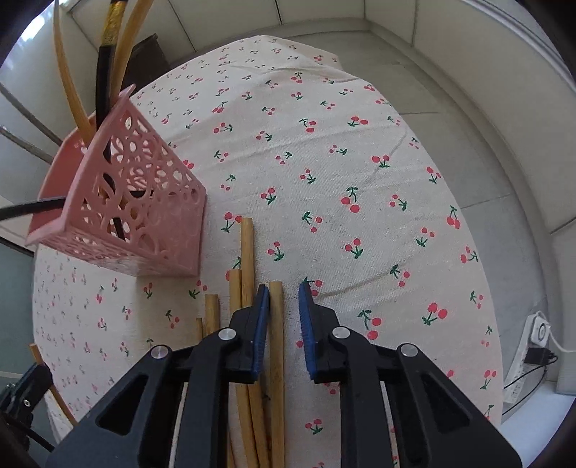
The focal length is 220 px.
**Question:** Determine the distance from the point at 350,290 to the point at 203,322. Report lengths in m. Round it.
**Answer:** Estimated: 0.09 metres.

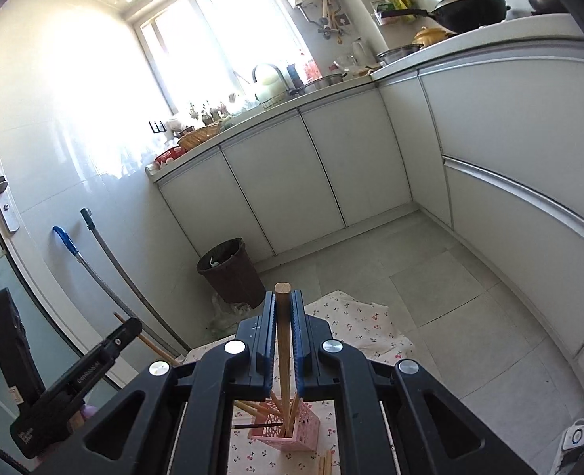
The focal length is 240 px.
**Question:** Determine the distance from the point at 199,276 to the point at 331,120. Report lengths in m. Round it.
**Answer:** Estimated: 1.03 metres.

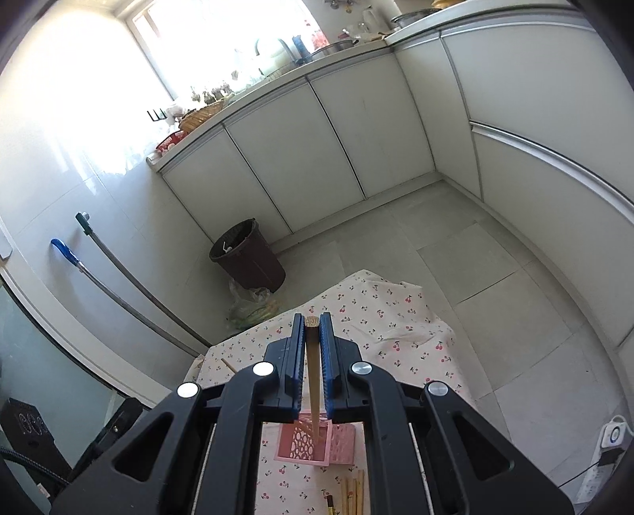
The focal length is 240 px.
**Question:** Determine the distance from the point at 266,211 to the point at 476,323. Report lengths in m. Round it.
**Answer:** Estimated: 1.00 metres.

